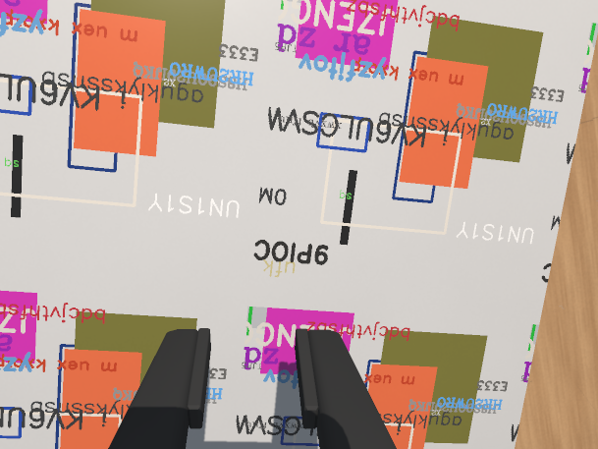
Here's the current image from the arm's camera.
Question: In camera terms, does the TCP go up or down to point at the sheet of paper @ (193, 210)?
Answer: up

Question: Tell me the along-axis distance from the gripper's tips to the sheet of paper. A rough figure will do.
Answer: 3 cm

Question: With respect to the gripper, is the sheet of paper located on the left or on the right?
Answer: left

